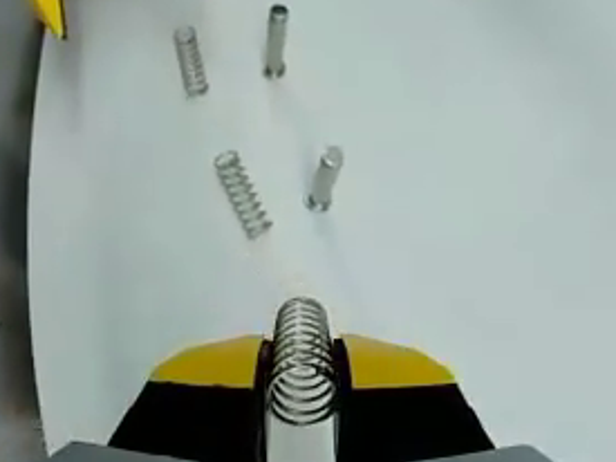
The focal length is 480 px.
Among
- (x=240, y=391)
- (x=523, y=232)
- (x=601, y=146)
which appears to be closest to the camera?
(x=240, y=391)

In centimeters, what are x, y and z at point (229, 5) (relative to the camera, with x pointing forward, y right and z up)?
(33.2, -6.0, 17.2)

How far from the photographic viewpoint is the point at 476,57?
0.339m

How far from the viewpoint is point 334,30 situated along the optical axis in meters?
0.333

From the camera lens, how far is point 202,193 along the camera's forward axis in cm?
27.8

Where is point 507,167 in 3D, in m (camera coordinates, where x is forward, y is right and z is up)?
(0.307, 0.138, 0.040)

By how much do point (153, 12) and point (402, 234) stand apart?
0.246 metres

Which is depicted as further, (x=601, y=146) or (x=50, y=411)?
(x=601, y=146)

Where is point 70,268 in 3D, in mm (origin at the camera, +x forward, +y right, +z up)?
(253, -137, -27)

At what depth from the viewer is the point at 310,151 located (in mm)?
295

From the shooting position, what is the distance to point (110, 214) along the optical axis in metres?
0.267

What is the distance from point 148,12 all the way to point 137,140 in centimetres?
11.6

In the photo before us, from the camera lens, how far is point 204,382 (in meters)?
0.093

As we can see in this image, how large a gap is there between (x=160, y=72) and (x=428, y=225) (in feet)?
0.678

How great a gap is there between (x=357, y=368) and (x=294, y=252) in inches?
6.88

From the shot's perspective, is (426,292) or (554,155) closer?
(426,292)

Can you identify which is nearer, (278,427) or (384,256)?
(278,427)

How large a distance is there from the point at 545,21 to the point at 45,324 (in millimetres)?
460

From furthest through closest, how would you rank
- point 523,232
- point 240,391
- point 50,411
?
point 523,232
point 50,411
point 240,391

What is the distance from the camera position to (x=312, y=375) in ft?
0.388

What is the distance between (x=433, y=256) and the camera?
28.0cm

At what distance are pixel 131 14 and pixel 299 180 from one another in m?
0.189

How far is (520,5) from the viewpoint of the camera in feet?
1.216
